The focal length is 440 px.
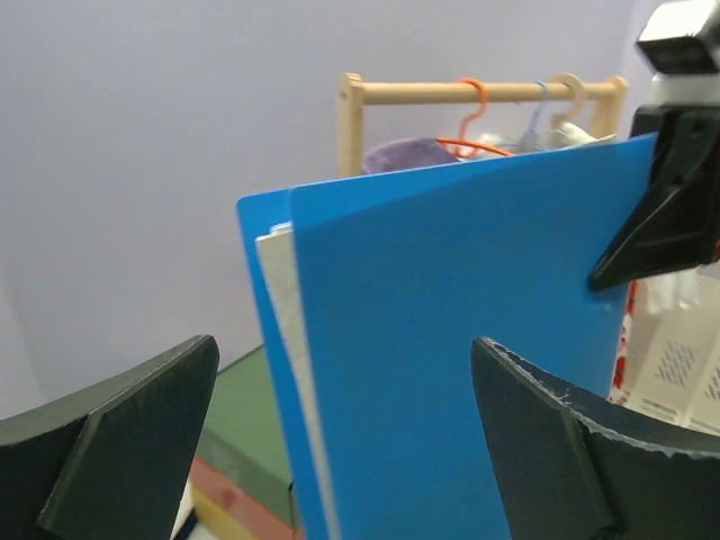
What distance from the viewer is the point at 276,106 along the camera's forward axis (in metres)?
0.735

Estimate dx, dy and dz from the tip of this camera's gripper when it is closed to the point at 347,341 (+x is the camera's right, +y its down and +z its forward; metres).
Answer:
(-0.002, 0.009, 0.067)

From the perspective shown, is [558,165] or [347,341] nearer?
[347,341]

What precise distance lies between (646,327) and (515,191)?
0.632 metres

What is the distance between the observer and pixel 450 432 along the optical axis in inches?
10.26

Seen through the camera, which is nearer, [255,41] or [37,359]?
[255,41]

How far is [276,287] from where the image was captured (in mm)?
198

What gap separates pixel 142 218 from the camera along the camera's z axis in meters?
0.728

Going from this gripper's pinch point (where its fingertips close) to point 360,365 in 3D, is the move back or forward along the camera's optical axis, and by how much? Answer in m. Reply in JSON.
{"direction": "forward", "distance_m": 0.073}

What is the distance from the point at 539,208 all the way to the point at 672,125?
0.116 meters

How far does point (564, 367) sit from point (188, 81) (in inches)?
26.05

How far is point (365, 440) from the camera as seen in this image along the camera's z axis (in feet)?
0.772

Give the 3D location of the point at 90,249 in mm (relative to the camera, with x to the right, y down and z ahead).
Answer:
(-456, -40, 717)

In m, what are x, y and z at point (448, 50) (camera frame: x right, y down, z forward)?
(0.150, -0.414, 0.806)

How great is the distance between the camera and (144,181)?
2.318 feet

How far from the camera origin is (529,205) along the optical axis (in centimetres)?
24.1

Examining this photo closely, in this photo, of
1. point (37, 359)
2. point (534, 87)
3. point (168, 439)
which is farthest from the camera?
point (37, 359)

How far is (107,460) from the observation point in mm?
84

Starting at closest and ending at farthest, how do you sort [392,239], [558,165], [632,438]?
[632,438] < [392,239] < [558,165]

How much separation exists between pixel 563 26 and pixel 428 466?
0.945 metres

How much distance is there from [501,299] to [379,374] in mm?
83

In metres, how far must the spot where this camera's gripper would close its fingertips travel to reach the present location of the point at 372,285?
0.068

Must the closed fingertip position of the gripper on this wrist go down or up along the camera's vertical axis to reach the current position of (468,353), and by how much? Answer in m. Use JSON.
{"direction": "down", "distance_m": 0.021}

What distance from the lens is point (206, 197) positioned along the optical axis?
2.470 ft

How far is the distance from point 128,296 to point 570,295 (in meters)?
0.738

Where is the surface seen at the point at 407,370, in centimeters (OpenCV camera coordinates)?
(2.2, 5.2, 23.5)

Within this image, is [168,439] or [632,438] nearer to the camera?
[632,438]
